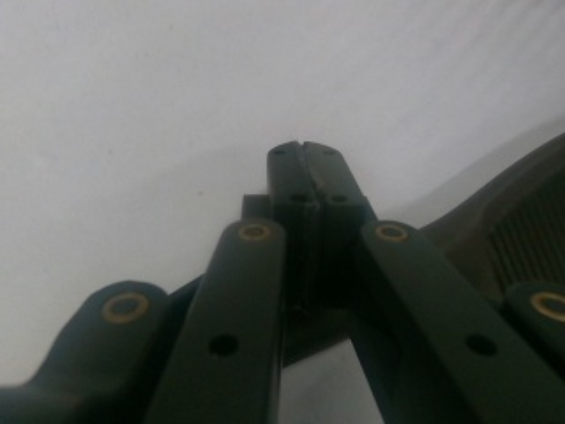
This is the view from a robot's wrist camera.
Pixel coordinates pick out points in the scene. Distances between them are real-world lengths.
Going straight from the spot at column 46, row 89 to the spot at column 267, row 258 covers 91 mm.
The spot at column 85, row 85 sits 114 mm from the camera.
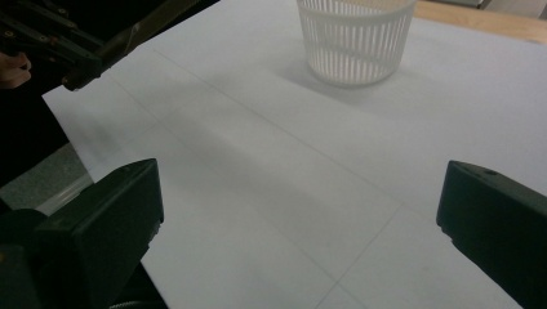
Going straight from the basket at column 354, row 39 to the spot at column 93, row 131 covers 370 mm.
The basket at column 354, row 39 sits 306 mm from the camera.
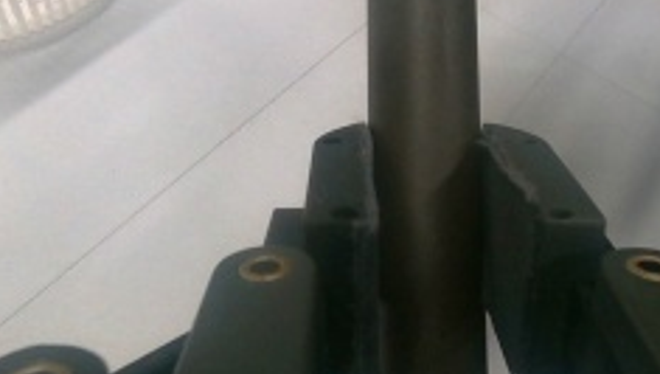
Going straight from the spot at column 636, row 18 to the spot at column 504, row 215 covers 335 mm.
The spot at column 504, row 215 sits 92 mm from the camera.
